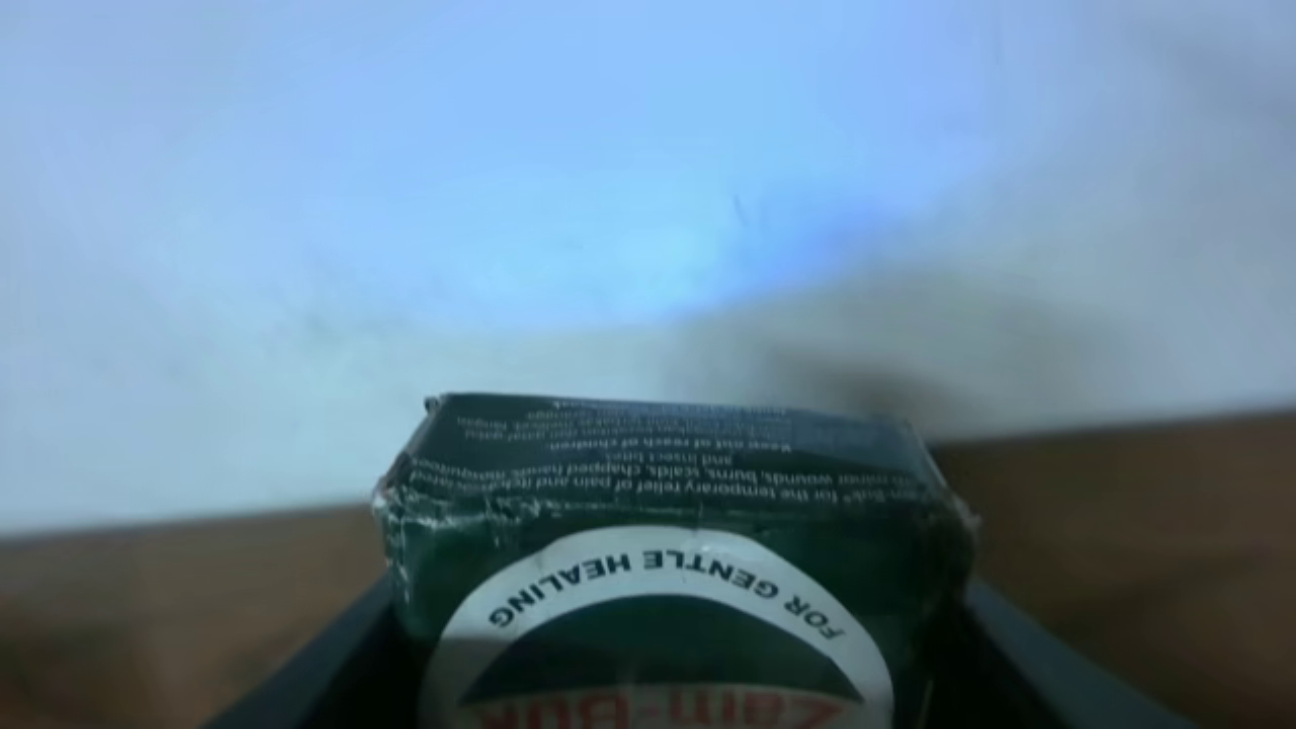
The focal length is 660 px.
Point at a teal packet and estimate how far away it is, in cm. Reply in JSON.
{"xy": [681, 565], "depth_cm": 6.6}
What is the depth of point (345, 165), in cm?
23.6
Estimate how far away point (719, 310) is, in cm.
27.0
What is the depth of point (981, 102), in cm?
19.9
